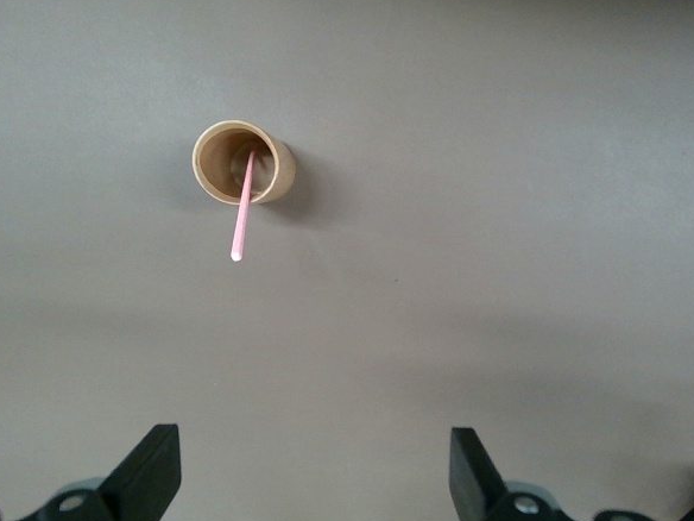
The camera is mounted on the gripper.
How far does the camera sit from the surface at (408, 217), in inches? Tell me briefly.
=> Looking through the camera, the surface at (408, 217) is about 22.1 inches away.
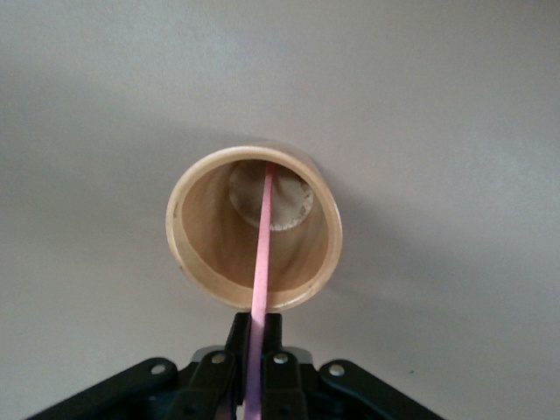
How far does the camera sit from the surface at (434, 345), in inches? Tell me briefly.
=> Looking through the camera, the surface at (434, 345) is about 11.8 inches away.
